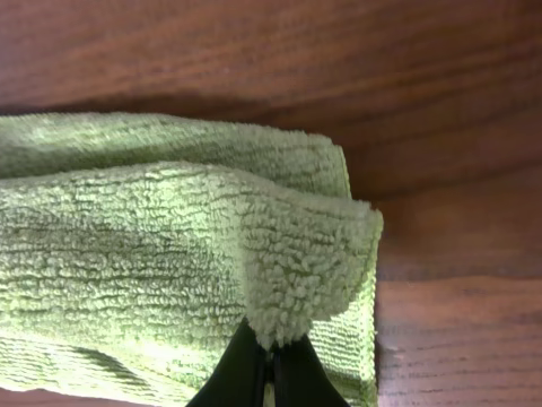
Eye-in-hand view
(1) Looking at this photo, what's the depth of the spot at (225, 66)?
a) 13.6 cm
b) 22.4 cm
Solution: a) 13.6 cm
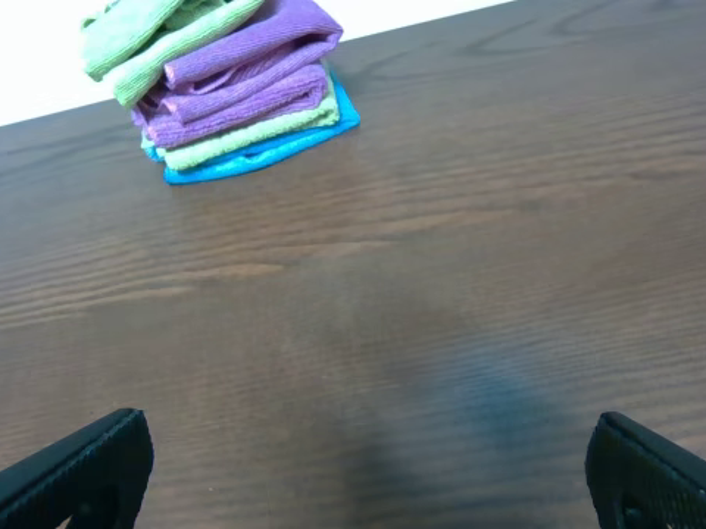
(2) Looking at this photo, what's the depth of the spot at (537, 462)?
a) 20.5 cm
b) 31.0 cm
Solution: a) 20.5 cm
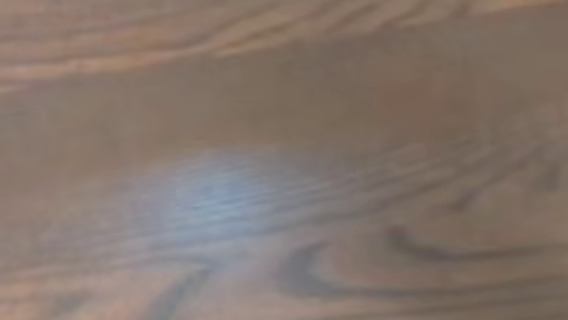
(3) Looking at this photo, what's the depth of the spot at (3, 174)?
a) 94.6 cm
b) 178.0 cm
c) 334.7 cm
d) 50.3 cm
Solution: d) 50.3 cm
